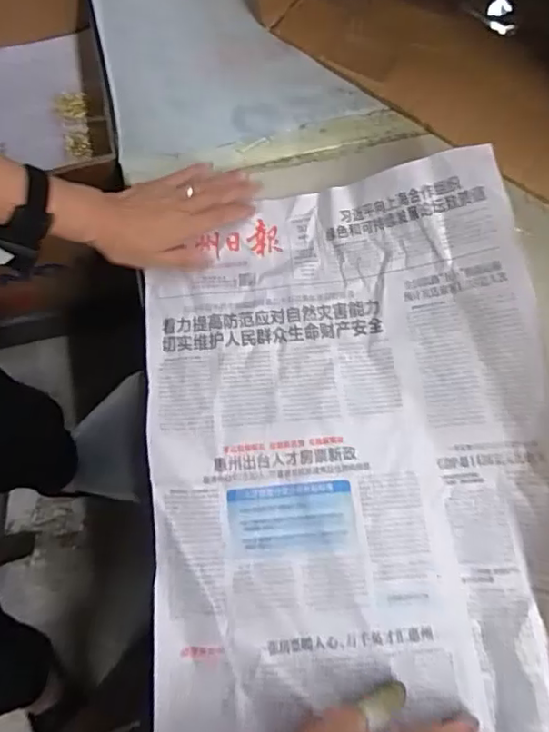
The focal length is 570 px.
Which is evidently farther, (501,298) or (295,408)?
(295,408)

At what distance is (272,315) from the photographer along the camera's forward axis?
0.557 metres

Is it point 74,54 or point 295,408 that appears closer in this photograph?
point 295,408

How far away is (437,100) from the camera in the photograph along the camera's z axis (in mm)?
594

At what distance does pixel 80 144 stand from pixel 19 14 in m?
0.206

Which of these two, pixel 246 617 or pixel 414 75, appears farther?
pixel 414 75

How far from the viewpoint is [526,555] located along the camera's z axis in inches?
20.47

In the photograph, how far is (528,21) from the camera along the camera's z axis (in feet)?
1.938

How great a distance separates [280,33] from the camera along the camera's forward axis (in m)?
0.610

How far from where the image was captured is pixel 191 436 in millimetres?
537

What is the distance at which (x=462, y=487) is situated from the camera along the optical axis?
53.4cm

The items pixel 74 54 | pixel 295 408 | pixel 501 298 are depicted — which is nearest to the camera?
pixel 501 298

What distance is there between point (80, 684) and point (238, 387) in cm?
85.6

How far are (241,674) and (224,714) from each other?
0.037 meters

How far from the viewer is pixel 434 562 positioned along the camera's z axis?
0.531 metres

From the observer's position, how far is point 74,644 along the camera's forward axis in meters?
1.189

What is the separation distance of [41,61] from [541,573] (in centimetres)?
83.3

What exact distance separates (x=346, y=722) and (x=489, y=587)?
150 mm

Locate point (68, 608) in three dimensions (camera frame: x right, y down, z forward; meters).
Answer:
(-0.394, 0.426, 1.212)

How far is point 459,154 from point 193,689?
1.599ft

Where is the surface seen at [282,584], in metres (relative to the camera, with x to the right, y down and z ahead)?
(0.003, 0.162, 0.525)

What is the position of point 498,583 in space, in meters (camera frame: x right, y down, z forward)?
(0.175, 0.157, 0.525)

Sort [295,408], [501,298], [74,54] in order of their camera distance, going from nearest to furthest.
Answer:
[501,298] → [295,408] → [74,54]
